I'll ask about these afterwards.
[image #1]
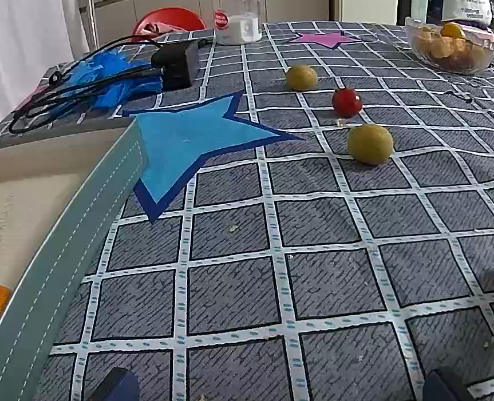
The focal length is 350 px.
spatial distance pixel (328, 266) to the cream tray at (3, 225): 0.21 m
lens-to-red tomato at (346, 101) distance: 0.25 m
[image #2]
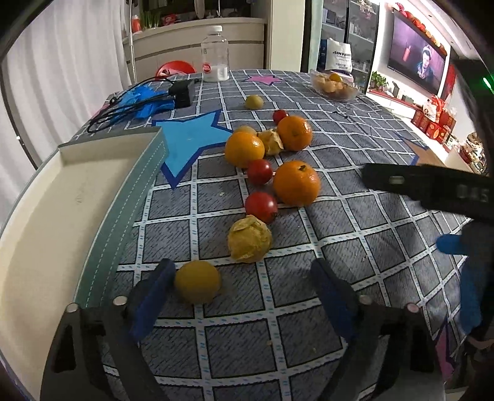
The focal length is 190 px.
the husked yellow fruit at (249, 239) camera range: 0.11 m
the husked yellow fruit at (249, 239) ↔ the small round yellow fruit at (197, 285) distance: 0.04 m
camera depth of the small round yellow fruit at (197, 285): 0.09 m
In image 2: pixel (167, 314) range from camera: 0.10 m
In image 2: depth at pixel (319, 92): 0.34 m
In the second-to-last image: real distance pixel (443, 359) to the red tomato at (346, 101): 0.20 m
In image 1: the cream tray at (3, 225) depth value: 0.19 m
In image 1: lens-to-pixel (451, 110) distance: 0.27 m
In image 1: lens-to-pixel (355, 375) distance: 0.10 m
